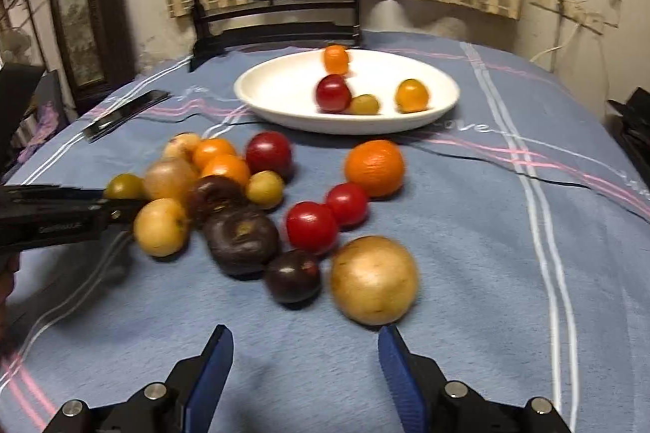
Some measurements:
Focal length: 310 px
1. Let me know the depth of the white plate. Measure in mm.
356
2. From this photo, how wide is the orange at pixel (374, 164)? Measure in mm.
42
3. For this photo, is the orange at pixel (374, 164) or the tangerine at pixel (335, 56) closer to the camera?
orange
